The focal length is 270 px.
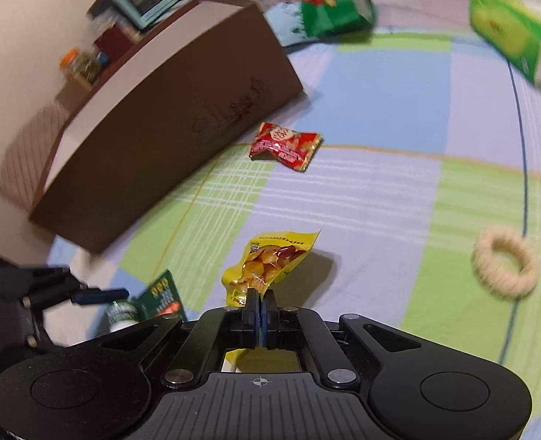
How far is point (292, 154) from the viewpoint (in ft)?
0.786

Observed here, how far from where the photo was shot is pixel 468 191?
0.164 m

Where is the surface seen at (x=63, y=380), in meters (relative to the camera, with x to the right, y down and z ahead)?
(-0.044, 0.034, 0.039)

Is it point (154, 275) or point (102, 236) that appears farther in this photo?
point (102, 236)

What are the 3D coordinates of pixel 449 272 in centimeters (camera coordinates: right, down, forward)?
(11.5, 3.2, 14.8)

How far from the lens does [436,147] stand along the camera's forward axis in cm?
19.0

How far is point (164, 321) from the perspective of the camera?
8.7 cm

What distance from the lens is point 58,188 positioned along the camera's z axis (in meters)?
0.232

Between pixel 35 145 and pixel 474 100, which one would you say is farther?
pixel 35 145

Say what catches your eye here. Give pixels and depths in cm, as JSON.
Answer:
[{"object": "yellow snack pouch", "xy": [268, 262], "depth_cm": 14.9}, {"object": "checked cloth", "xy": [372, 203], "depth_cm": 19.4}]

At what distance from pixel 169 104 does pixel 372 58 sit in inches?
9.19

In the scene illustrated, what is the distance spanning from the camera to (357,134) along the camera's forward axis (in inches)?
9.02

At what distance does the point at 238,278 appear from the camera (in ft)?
0.486

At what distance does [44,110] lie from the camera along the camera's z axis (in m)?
0.731

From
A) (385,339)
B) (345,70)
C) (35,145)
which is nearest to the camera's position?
(385,339)

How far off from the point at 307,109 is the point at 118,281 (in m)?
0.282

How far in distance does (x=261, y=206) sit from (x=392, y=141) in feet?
0.414

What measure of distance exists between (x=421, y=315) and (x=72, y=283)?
0.944ft
